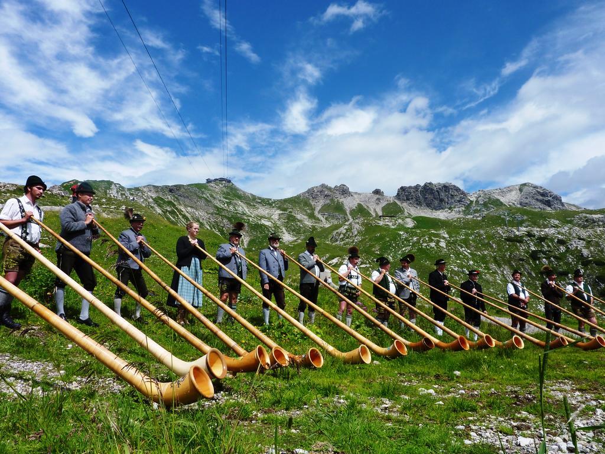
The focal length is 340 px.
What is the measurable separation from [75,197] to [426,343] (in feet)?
32.4

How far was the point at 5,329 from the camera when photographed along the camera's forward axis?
733 centimetres

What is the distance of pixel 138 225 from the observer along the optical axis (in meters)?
10.0

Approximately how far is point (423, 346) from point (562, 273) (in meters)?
66.3

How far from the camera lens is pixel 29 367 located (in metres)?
5.83

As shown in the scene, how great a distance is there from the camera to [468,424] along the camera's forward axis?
15.5 ft

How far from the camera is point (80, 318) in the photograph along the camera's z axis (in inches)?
336

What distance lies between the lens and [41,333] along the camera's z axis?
752 cm

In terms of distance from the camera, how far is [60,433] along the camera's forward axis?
3.36 m

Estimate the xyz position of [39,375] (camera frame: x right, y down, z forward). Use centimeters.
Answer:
(-422, 237, 550)

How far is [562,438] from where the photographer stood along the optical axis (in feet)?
14.5

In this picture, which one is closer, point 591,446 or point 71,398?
point 71,398

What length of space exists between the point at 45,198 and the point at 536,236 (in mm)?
81829

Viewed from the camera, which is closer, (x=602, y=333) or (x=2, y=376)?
(x=2, y=376)

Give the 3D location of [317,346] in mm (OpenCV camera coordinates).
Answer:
(400, 3173, 9086)

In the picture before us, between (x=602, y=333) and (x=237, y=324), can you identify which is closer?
(x=237, y=324)

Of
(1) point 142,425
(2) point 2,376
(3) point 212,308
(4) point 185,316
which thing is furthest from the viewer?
(3) point 212,308

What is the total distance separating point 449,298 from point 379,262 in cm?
276

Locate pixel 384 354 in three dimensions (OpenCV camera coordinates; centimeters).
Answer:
(191, 298, 798)

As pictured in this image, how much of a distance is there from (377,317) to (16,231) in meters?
11.2

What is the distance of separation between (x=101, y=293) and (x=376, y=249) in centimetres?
6985

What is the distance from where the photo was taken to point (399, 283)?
13539 millimetres

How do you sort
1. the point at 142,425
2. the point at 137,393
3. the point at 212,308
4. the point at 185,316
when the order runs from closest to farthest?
the point at 142,425
the point at 137,393
the point at 185,316
the point at 212,308
